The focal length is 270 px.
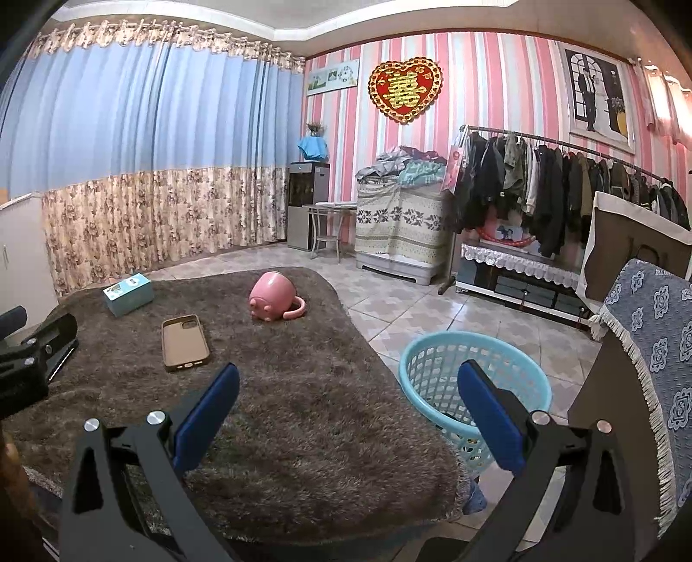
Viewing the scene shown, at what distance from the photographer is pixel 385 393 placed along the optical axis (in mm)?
305

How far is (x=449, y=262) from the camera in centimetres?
221.8

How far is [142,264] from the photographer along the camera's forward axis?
1941mm

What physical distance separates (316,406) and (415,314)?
4.765 feet

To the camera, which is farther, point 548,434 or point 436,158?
point 436,158

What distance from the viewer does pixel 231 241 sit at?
2735 mm

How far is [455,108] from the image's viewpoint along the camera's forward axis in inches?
75.50

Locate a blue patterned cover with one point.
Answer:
(658, 346)

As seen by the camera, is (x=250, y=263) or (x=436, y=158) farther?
(x=250, y=263)

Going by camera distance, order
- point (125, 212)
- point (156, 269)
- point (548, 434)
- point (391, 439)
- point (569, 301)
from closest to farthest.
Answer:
point (548, 434) < point (391, 439) < point (569, 301) < point (125, 212) < point (156, 269)

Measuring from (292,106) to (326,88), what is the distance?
48.0 centimetres

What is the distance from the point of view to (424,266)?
208.8cm

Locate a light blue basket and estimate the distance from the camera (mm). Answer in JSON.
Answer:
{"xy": [438, 380], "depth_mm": 473}

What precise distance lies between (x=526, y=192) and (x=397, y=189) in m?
1.01

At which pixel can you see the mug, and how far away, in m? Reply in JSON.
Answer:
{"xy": [275, 298], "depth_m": 0.448}

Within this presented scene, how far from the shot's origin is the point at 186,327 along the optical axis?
411 millimetres

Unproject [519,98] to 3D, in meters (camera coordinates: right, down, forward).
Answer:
(1.511, -1.636, 1.537)

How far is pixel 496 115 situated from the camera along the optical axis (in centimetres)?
172.9

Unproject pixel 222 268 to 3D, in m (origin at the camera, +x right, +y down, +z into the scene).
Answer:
(-1.149, -0.145, 2.266)

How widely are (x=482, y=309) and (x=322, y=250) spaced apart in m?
1.85
